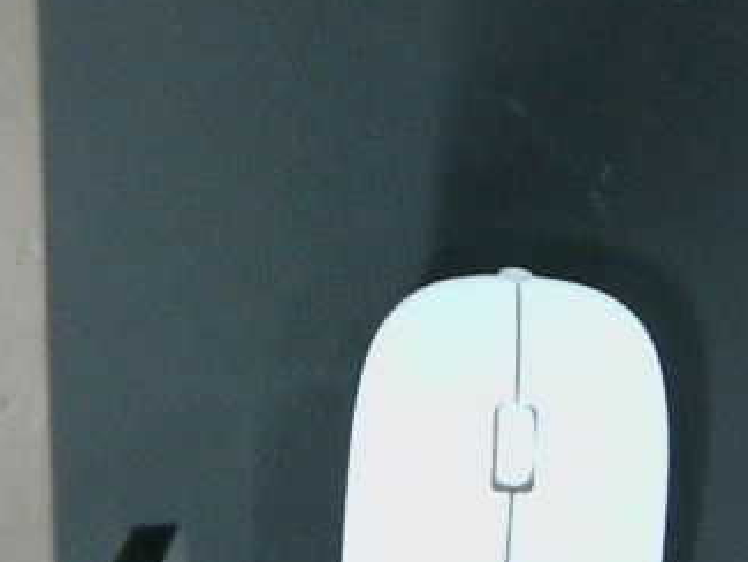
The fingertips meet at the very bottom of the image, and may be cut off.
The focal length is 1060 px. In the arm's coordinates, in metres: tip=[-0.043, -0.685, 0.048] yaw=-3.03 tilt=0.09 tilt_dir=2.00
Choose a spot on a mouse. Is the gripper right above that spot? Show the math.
Mouse: at (507, 489)
Going straight down, the gripper lands at: (492, 468)
Gap right in the image ≈ 0.003 m
Gap up in the image ≈ -0.004 m
Image right, in the arm's axes = (cos(yaw), sin(yaw)) = (cos(-3.03), sin(-3.03)) = (-0.994, -0.111)
Image up, in the arm's axes = (-sin(yaw), cos(yaw)) = (0.111, -0.994)
Move = gap right · image right + gap up · image up = 0.003 · (-0.994, -0.111) + (-0.004) · (0.111, -0.994) = (-0.003, 0.004) m
Target = tip + move = (-0.043, -0.685) + (-0.003, 0.004) = (-0.046, -0.681) m
Distance to move = √((-0.003)² + 0.004²) = 0.005 m
Lined up (within 0.02 m)? 0.005 < 0.02, so yes
